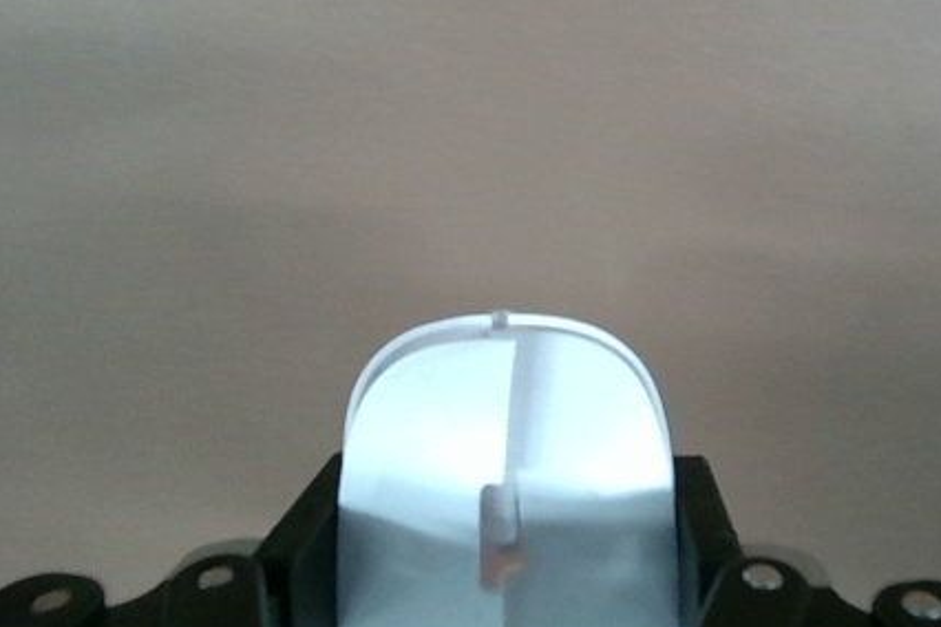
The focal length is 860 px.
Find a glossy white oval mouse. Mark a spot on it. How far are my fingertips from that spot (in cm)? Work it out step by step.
Where the fingertips would meet: pixel (516, 525), depth ≈ 16.4 cm
Glossy white oval mouse: pixel (506, 502), depth ≈ 13.6 cm
Forward = object depth - fingertip depth = 13.6 - 16.4 = -2.8 cm
Right of the fingertips ≈ 0.0 cm
Down from the fingertips ≈ -1.4 cm
Total distance = sqrt(forward^2 + right^2 + down^2) = sqrt((-2.8)^2 + 0.0^2 + (-1.4)^2) = 3.1 cm
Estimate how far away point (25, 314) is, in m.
0.299
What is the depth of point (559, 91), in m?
0.283
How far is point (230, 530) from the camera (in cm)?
31.4
